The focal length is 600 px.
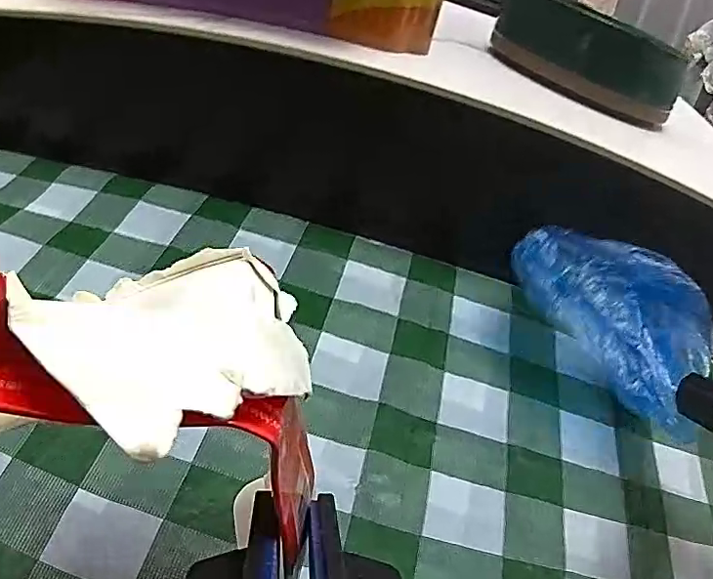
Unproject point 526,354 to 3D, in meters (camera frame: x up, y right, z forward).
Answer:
(-0.032, 0.088, 0.299)

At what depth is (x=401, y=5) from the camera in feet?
1.008

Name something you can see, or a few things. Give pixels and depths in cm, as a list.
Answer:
- torn red-and-cream carton (121, 359): 8.3 cm

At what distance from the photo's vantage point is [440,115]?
300 millimetres

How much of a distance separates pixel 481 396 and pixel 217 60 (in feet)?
0.713

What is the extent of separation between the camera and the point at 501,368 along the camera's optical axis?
0.286m

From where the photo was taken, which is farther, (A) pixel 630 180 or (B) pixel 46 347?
(A) pixel 630 180

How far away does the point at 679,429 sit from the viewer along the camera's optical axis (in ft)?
0.772

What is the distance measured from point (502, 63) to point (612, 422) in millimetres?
242

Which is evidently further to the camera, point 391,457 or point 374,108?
point 374,108

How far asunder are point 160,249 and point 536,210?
0.200 m

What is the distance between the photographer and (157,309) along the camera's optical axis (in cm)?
9.9

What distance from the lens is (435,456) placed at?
234mm

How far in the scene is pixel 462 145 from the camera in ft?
1.005

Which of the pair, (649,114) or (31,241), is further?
(649,114)

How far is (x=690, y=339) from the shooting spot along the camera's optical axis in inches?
9.48

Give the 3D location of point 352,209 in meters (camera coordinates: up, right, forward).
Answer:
(0.045, -0.002, 0.336)

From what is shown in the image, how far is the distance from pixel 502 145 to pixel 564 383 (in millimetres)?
125
